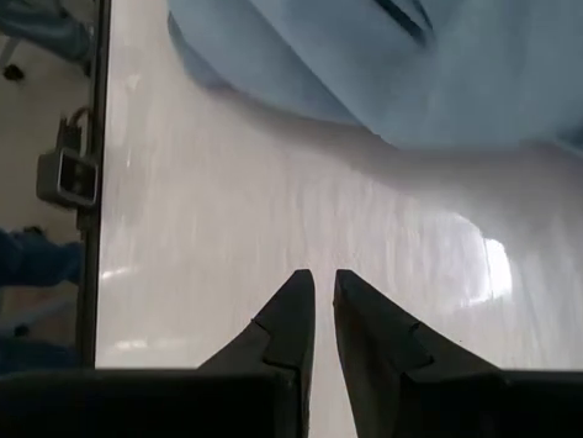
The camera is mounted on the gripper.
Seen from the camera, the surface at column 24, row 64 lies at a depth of 69 inches.
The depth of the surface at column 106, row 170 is 16 inches.
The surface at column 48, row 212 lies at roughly 60 inches from the camera.
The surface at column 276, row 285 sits 13 inches from the camera.
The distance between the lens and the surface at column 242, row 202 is 14 inches.
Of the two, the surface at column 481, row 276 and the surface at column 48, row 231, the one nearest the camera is the surface at column 481, row 276.
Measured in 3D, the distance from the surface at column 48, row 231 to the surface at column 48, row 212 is 3 inches.
